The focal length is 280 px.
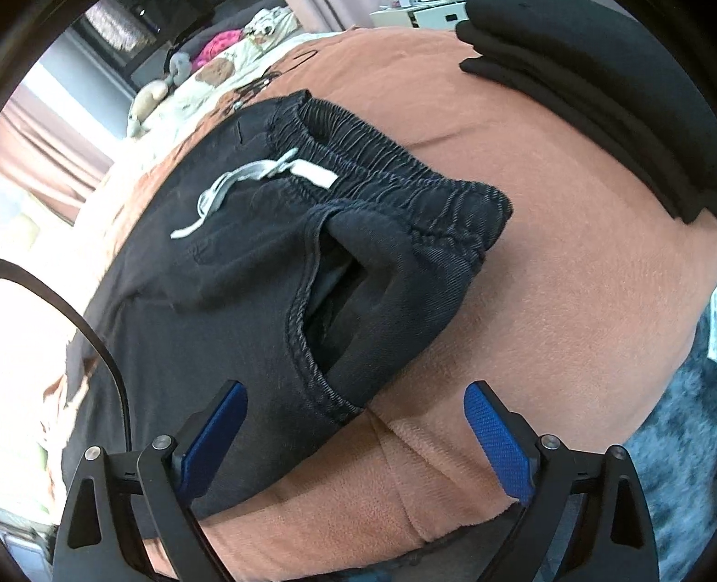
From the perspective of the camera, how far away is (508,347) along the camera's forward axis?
16.2 cm

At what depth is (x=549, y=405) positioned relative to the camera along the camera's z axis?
0.453ft

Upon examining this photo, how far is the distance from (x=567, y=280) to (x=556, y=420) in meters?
0.093

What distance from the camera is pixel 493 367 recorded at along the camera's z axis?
0.161 m

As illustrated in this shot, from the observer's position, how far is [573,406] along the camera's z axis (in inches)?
5.17

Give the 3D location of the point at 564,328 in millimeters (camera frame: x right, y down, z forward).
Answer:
(132, 22, 151)

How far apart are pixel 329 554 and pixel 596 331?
240 millimetres

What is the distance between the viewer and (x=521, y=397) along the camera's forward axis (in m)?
0.147

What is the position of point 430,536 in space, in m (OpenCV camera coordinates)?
(0.046, 0.154, 0.130)

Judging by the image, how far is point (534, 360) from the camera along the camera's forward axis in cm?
15.2

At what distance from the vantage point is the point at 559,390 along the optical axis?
13.9 centimetres

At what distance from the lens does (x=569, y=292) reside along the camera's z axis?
0.520 feet

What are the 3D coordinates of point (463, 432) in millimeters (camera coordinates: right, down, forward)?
(63, 83, 151)

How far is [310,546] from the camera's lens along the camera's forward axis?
149mm

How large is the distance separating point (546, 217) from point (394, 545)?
25.7cm
